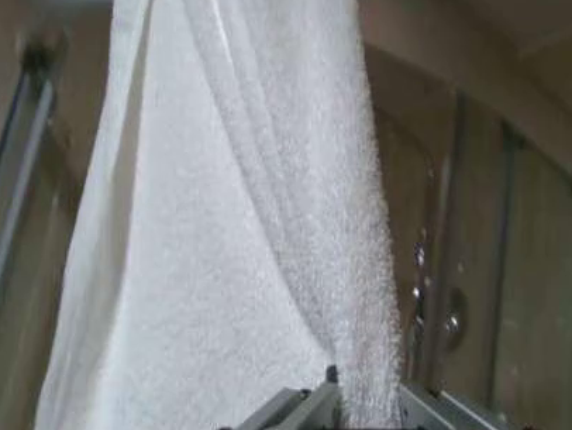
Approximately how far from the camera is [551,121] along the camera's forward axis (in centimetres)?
49.7

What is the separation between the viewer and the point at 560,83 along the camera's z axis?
0.891m

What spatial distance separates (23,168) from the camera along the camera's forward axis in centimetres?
65.8

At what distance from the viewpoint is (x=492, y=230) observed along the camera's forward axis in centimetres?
47.1

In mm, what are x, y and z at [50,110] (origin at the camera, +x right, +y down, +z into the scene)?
(-324, -108, 680)

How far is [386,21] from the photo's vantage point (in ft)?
1.443

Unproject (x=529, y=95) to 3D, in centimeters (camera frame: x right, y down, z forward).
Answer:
(26.8, -10.0, 48.2)

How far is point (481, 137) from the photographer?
1.611 ft

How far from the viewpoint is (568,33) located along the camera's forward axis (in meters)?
0.896

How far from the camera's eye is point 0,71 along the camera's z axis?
3.439 feet

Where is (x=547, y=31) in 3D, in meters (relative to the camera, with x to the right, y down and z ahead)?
(0.549, -0.290, 0.912)

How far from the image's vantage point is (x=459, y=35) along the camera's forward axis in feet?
1.486
